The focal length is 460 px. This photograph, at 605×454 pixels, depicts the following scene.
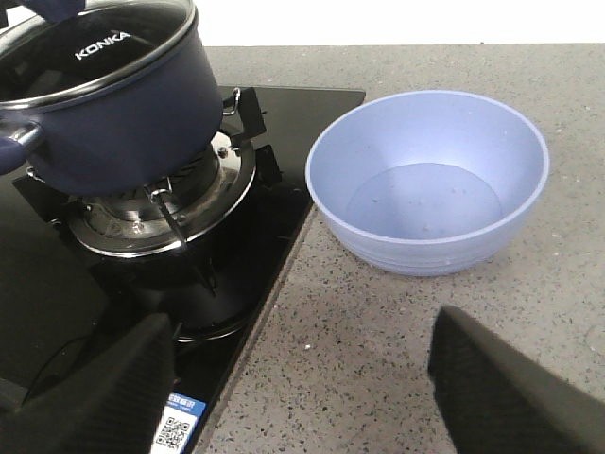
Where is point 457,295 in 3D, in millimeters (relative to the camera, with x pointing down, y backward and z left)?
(51, -305, -99)

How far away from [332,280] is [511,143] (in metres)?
0.156

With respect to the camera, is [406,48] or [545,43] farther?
[406,48]

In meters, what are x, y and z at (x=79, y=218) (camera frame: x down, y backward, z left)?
(0.001, -0.410, 0.199)

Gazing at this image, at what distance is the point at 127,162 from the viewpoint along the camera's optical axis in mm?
325

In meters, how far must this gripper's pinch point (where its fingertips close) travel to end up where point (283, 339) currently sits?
0.198

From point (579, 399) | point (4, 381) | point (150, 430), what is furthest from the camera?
point (4, 381)

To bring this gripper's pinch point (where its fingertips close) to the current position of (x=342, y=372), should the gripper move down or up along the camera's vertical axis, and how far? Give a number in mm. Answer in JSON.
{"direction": "down", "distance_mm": 63}

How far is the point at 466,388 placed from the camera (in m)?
0.096

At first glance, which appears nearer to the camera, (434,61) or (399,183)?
(399,183)

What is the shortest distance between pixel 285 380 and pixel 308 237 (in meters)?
0.116

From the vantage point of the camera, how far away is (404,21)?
1.752 feet

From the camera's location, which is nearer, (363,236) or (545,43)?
(363,236)

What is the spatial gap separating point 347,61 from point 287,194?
8.82 inches

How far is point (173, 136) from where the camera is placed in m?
0.331

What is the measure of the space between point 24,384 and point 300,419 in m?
0.194

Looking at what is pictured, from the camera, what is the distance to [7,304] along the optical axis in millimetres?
374

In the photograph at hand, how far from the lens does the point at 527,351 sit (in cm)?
27.2

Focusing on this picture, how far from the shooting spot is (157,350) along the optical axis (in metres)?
0.101

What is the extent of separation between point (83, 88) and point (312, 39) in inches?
14.47

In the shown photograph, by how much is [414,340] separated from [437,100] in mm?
177

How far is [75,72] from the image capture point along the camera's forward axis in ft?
0.961

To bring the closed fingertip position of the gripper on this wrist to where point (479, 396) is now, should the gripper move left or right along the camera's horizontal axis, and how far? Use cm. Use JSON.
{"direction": "right", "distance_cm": 3.3}

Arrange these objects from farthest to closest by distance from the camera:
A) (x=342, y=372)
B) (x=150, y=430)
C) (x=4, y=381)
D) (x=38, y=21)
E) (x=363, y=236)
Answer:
(x=38, y=21) → (x=4, y=381) → (x=342, y=372) → (x=363, y=236) → (x=150, y=430)

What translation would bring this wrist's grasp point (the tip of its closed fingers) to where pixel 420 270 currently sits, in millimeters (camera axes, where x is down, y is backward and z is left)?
(-1, -156, -67)

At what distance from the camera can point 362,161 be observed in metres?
0.363

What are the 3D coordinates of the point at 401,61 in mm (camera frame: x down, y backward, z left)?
(-175, -522, -107)
